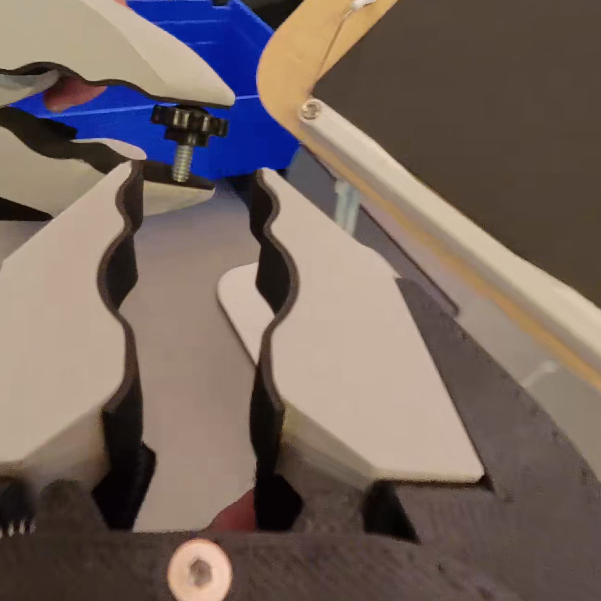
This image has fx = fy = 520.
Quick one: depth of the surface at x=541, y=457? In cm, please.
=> About 7.6 cm.
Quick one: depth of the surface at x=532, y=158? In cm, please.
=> About 26.7 cm.
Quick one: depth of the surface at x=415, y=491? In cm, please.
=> About 6.9 cm.
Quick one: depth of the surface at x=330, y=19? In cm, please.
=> About 31.4 cm.
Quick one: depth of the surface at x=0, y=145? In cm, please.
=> About 14.9 cm.
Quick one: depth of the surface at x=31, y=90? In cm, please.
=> About 17.0 cm.
